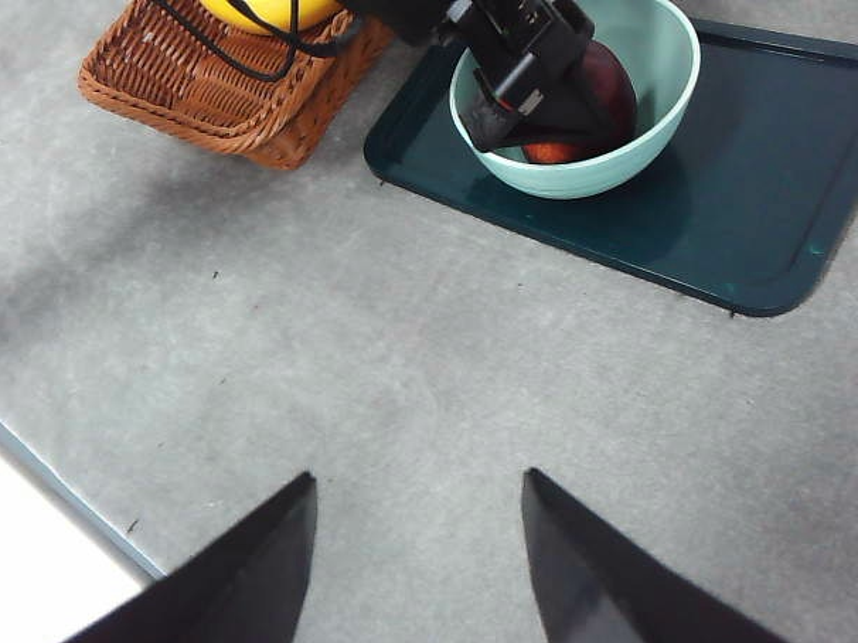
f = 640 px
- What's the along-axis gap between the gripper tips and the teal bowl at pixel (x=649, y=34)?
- Close to 0.257 metres.
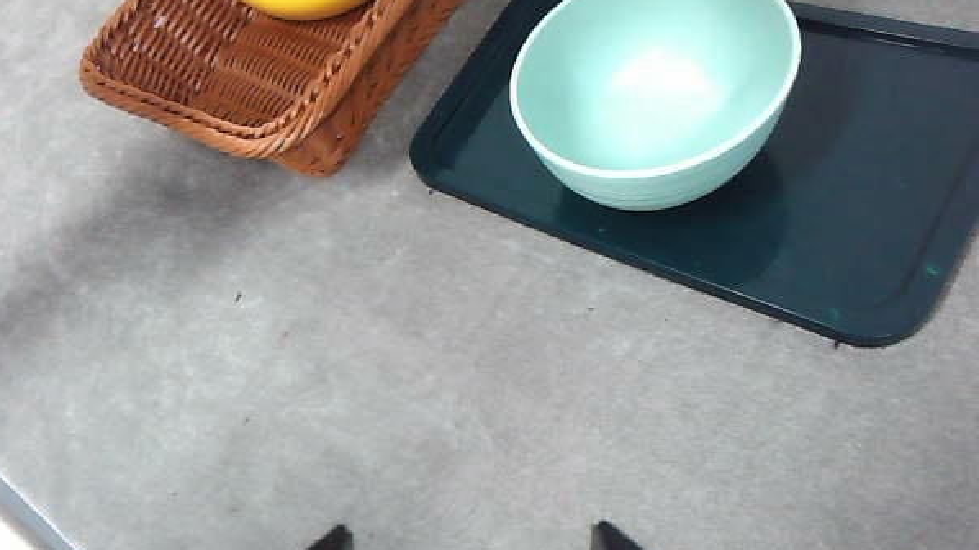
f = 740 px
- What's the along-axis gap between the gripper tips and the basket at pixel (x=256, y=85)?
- Close to 0.399 metres.
